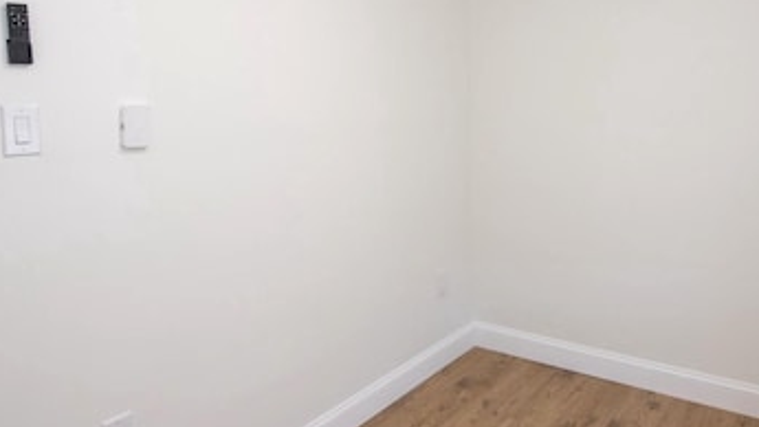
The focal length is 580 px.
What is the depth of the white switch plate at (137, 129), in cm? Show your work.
Edges: (134, 103), (134, 150)
Physical span ≈ 14.1 cm
Span in pixels = 150 − 103 = 47 px
Distance = focal length × physical span / span in pixels = 580 × 14.1 / 47 = 174.0 cm
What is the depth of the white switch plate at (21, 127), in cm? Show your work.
Edges: (20, 105), (20, 157)
Physical span ≈ 13.2 cm
Span in pixels = 157 − 105 = 52 px
Distance = focal length × physical span / span in pixels = 580 × 13.2 / 52 = 147.2 cm
